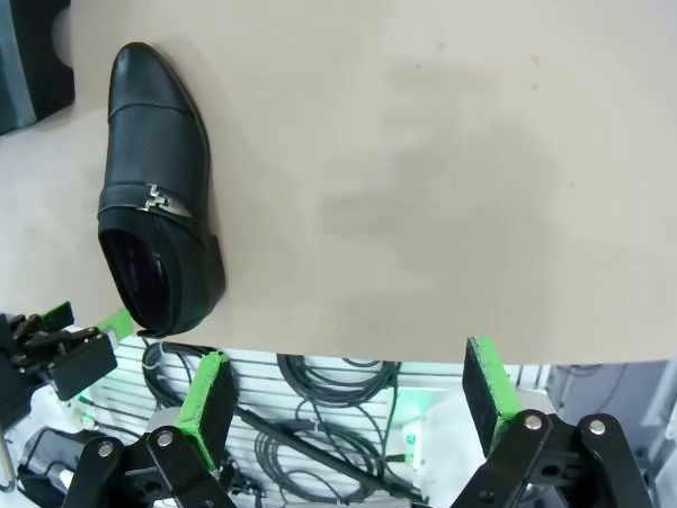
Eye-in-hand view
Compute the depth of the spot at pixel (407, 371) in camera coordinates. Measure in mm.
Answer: The depth is 565 mm.
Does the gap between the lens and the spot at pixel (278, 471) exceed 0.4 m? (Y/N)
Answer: Y.
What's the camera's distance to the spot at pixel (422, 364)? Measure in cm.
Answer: Estimated at 55.4 cm.
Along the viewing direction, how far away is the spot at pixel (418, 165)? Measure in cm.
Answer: It's about 32.8 cm away.
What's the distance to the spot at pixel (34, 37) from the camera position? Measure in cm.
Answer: Around 28.9 cm.
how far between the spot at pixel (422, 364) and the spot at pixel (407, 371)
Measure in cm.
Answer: About 2.6 cm.
